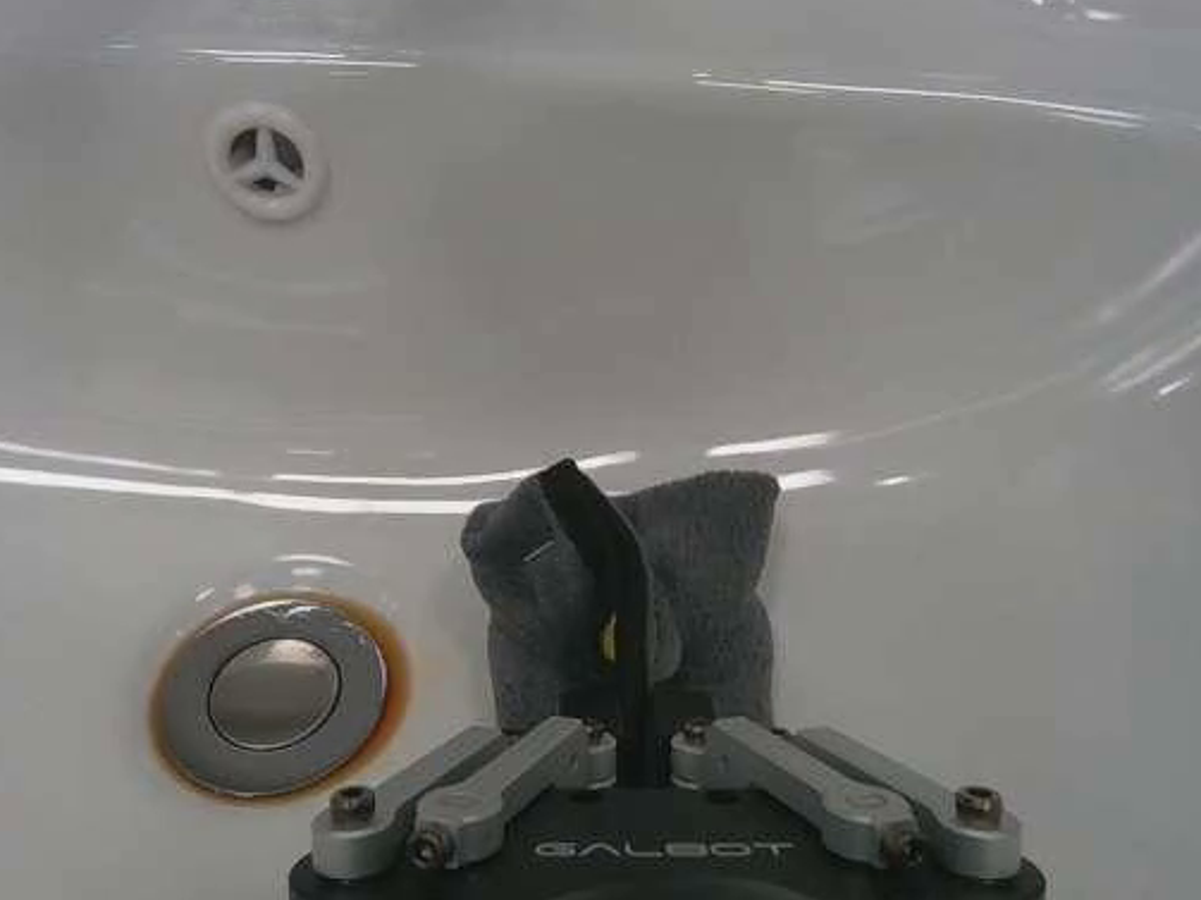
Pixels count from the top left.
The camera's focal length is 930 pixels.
Can the hand, opened 10 cm, get around the drain?
Options: Yes | No

Yes

What depth does the camera see the drain at?
Options: 35.3 cm | 25.0 cm

25.0 cm

